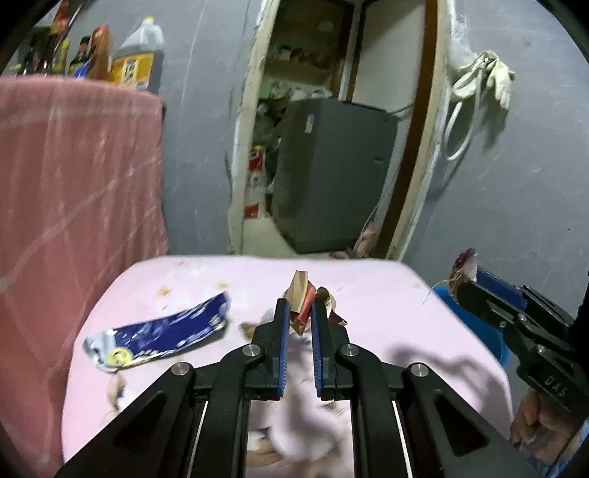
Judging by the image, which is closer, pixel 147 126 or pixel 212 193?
pixel 147 126

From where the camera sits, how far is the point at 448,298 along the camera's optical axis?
1.506 ft

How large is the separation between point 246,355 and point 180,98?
2.081ft

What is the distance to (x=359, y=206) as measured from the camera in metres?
1.248

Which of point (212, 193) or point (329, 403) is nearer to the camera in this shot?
point (329, 403)

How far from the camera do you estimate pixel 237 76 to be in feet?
1.601

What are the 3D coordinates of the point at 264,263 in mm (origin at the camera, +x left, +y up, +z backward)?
(41, -34, -314)

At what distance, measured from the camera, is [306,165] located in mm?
1090

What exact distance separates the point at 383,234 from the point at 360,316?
889mm

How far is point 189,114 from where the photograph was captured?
0.497 metres

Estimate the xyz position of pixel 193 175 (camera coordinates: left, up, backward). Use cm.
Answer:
(28.2, 18.0, -58.3)

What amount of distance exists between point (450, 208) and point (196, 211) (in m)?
0.968

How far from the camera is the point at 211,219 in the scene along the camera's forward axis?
66.4 cm

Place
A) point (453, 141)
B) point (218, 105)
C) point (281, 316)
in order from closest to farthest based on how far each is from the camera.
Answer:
point (281, 316), point (218, 105), point (453, 141)

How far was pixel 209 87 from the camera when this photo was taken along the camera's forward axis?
18.86 inches

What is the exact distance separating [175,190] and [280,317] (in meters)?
0.608

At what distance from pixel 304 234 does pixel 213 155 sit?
0.744 m

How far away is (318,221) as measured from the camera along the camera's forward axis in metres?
1.216

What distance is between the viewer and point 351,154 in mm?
1082

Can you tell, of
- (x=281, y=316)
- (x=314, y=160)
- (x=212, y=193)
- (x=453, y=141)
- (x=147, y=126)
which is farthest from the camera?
(x=314, y=160)

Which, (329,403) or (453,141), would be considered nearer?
(329,403)

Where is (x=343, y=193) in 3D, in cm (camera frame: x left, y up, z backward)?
(-25.8, 24.0, -117.8)

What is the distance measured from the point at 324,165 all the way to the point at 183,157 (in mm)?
694
